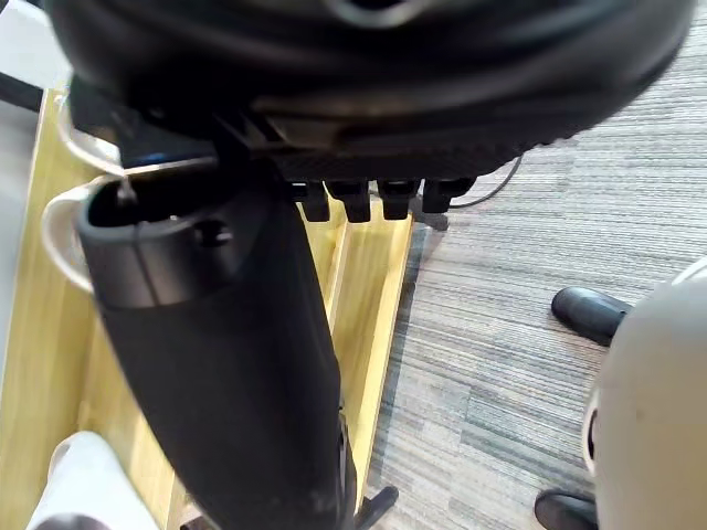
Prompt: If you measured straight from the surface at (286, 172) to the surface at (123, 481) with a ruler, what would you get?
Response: 0.381 m.

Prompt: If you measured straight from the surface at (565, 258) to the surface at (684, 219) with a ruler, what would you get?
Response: 0.152 m.

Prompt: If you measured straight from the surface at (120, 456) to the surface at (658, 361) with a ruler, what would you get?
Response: 0.415 m.

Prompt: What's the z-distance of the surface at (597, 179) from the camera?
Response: 0.507 m.

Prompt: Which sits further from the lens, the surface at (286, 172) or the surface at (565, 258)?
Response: The surface at (565, 258).

